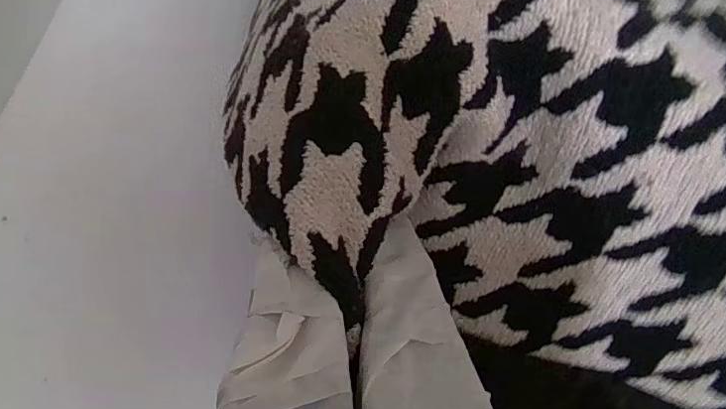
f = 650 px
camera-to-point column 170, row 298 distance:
0.25 m
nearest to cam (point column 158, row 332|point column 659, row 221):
Point column 659, row 221
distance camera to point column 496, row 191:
0.15 m
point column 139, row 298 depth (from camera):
0.25 m
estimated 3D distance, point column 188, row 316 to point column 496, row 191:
0.14 m
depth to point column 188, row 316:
0.25 m
